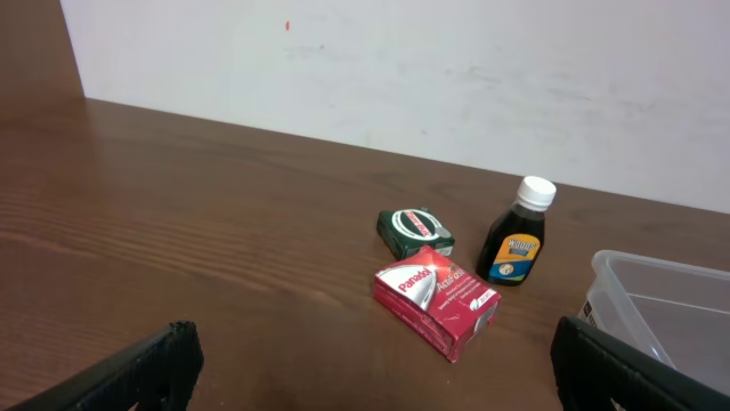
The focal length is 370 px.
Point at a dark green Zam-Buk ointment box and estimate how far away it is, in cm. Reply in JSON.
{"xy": [412, 230], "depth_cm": 38.9}
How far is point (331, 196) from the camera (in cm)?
47.4
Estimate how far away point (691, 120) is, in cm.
52.9
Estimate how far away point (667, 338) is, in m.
0.30
